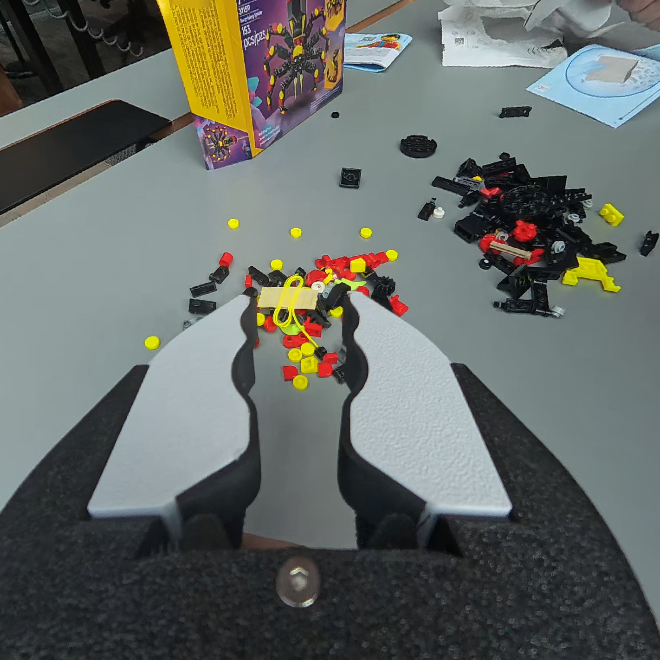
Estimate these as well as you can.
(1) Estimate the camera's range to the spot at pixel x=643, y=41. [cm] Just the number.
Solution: 49.9
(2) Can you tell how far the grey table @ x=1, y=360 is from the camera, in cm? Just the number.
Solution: 20.0
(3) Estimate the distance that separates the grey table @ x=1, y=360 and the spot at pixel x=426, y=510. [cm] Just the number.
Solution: 24.6
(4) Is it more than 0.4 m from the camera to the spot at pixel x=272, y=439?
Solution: no
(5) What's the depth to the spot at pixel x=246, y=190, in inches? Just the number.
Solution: 11.8
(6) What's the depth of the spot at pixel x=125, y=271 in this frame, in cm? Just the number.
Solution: 24.5
